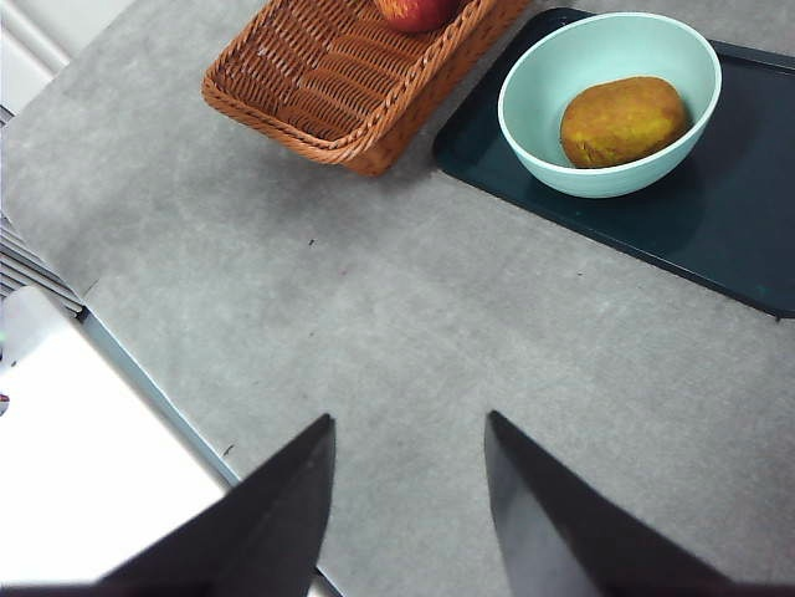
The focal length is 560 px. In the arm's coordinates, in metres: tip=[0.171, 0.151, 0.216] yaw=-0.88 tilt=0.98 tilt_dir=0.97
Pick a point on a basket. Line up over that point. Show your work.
Basket: pixel (316, 74)
Spot straight below the gripper: (550, 550)
Offset right in the image: about -0.149 m
Offset up in the image: about 0.385 m
Image right, in the arm's axes = (cos(yaw), sin(yaw)) = (cos(-0.88), sin(-0.88)) = (0.637, -0.771)
Image up, in the arm's axes = (-sin(yaw), cos(yaw)) = (0.771, 0.637)
Move = offset right * image right + offset up * image up = -0.149 * (0.637, -0.771) + 0.385 * (0.771, 0.637) = (0.202, 0.360) m
Target = tip + move = (0.171, 0.151) + (0.202, 0.360) = (0.373, 0.511) m
Length of the move = sqrt(0.202^2 + 0.360^2) = 0.413 m
Lined up before moving (within 0.02 m)? 0.413 >= 0.02, so no
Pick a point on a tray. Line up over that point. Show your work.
Tray: pixel (713, 224)
Spot straight below the gripper: (550, 550)
Offset right in the image: about 0.114 m
Offset up in the image: about 0.166 m
Image right, in the arm's axes = (cos(yaw), sin(yaw)) = (cos(-0.88), sin(-0.88)) = (0.637, -0.771)
Image up, in the arm's axes = (-sin(yaw), cos(yaw)) = (0.771, 0.637)
Move = offset right * image right + offset up * image up = 0.114 * (0.637, -0.771) + 0.166 * (0.771, 0.637) = (0.201, 0.018) m
Target = tip + move = (0.171, 0.151) + (0.201, 0.018) = (0.372, 0.169) m
Length of the move = sqrt(0.201^2 + 0.018^2) = 0.202 m
Lined up before moving (within 0.02 m)? 0.202 >= 0.02, so no
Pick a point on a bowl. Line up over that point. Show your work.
Bowl: pixel (611, 46)
Spot straight below the gripper: (550, 550)
Offset right in the image: about 0.081 m
Offset up in the image: about 0.282 m
Image right, in the arm's axes = (cos(yaw), sin(yaw)) = (cos(-0.88), sin(-0.88)) = (0.637, -0.771)
Image up, in the arm's axes = (-sin(yaw), cos(yaw)) = (0.771, 0.637)
Move = offset right * image right + offset up * image up = 0.081 * (0.637, -0.771) + 0.282 * (0.771, 0.637) = (0.269, 0.117) m
Target = tip + move = (0.171, 0.151) + (0.269, 0.117) = (0.440, 0.268) m
Length of the move = sqrt(0.269^2 + 0.117^2) = 0.293 m
Lined up before moving (within 0.02 m)? 0.293 >= 0.02, so no
